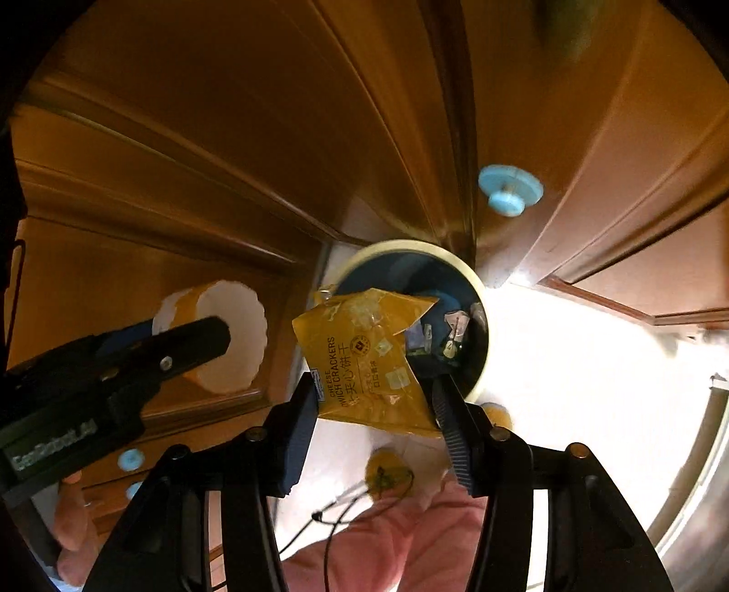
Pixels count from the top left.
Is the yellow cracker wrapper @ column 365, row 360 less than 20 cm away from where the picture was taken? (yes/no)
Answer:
yes
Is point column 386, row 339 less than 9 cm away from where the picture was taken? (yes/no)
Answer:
no
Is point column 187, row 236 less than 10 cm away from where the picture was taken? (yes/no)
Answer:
no
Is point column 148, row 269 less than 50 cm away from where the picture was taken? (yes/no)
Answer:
yes
